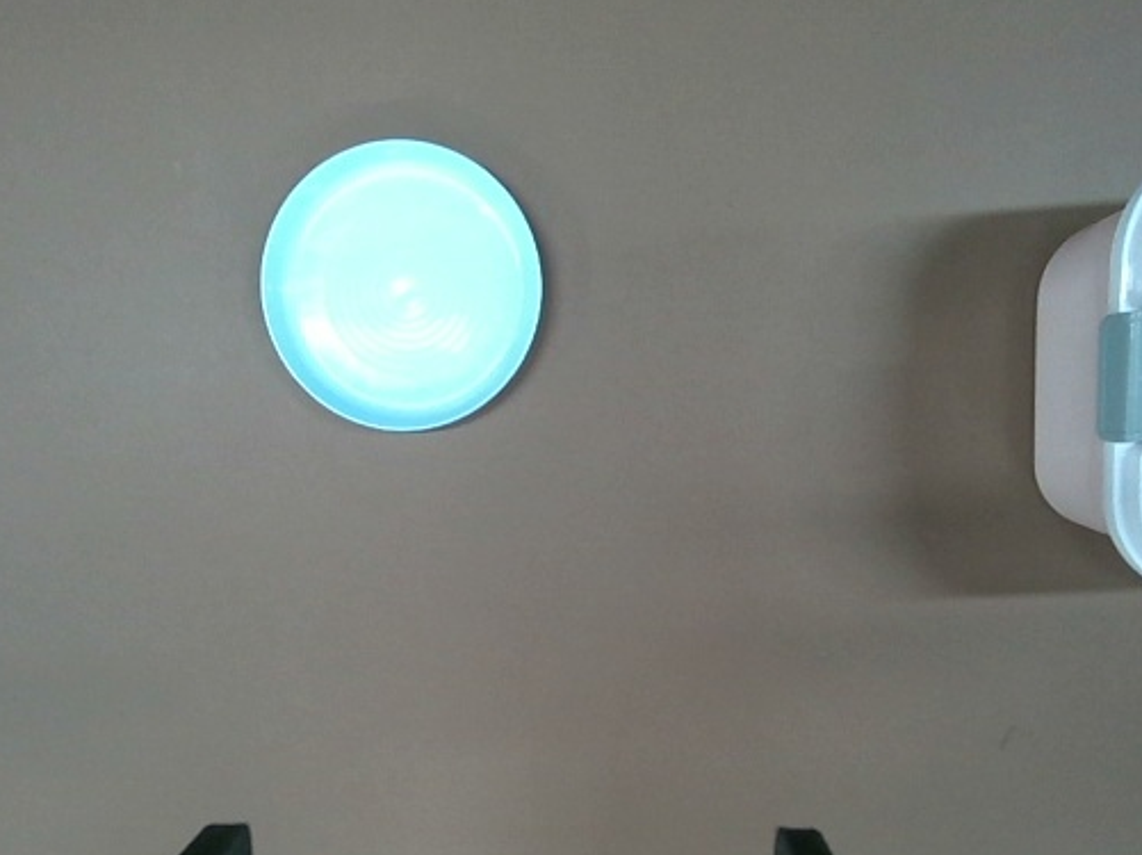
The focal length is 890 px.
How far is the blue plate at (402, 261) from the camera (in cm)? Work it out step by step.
Real span ≈ 18.5 cm
Edge pixels: (401, 140), (401, 429)
Span in the image = 429 - 140 = 289 px
Depth = focal length × real span / span in the image = 890 × 18.5 / 289 = 57.0 cm
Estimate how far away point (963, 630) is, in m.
0.62
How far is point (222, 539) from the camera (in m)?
0.62
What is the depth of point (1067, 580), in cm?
61.4
